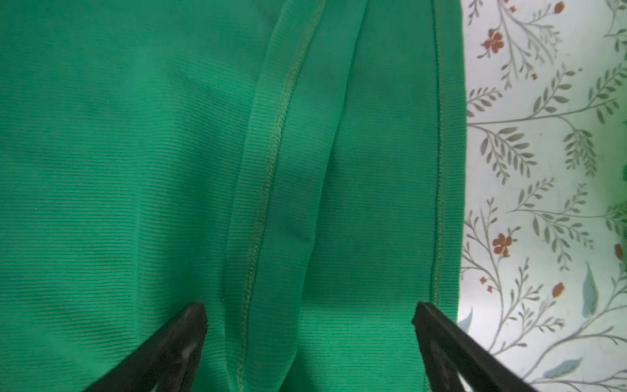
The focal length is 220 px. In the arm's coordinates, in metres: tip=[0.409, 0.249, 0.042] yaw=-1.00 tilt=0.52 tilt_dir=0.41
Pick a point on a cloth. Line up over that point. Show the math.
Cloth: pixel (136, 170)
Where the gripper would land: (306, 298)
Offset right in the picture ≈ -0.077 m
Offset up in the picture ≈ 0.060 m
Picture right, in the arm's axes = (cos(yaw), sin(yaw)) = (cos(-1.00), sin(-1.00)) = (0.540, -0.841)
Picture up, in the arm's axes = (-sin(yaw), cos(yaw)) = (0.841, 0.540)
Move = offset right × picture right + offset up × picture up = -0.077 × (0.540, -0.841) + 0.060 × (0.841, 0.540) = (0.009, 0.097) m
Target = tip + move = (0.409, 0.249) + (0.009, 0.097) = (0.418, 0.346) m
Length of the move = √(0.009² + 0.097²) = 0.097 m
Lined up already (within 0.02 m)? 0.097 ≥ 0.02, so no
